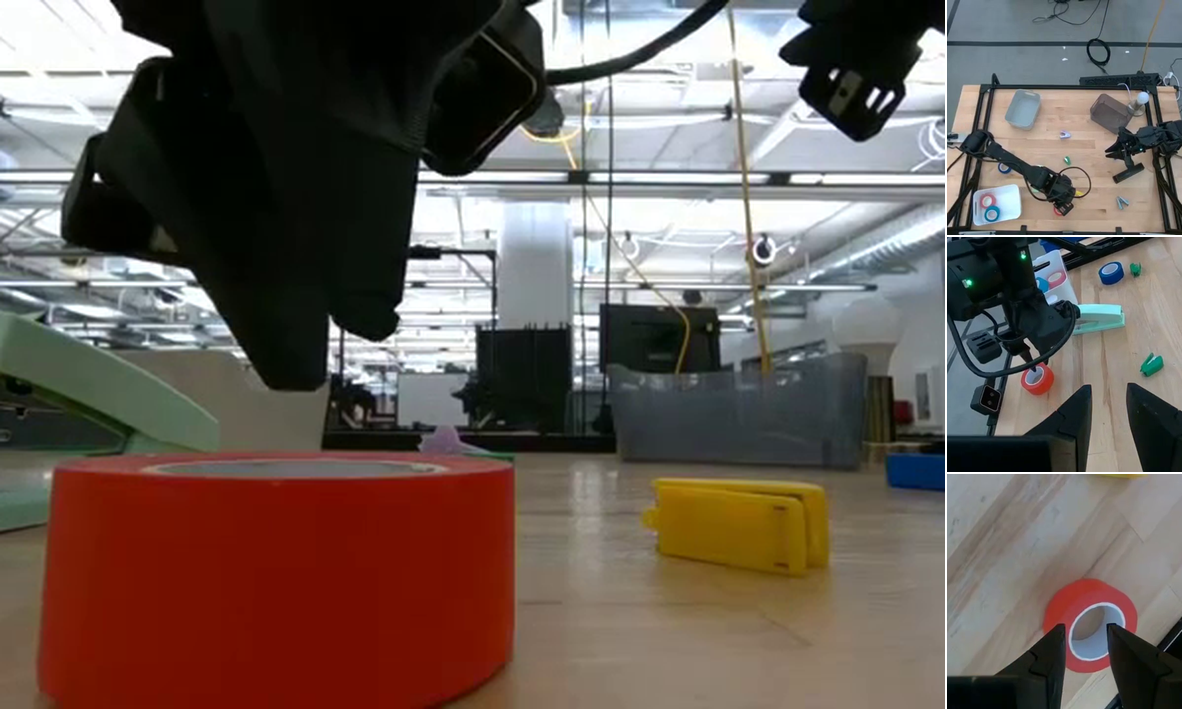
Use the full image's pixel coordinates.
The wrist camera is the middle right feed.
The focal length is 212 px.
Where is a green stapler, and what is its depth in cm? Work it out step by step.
Pixel: (1096, 318)
Edges: (1097, 303), (1099, 330)
Apparent span = √((1099 − 1097)² + (330 − 303)²) = 27 px
Physical span ≈ 5.6 cm
Depth = focal length × physical span ÷ apparent span = 212 × 5.6 ÷ 27 = 44.0 cm
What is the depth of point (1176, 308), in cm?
40.8
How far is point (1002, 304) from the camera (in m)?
0.282
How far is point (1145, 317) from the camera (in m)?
0.424
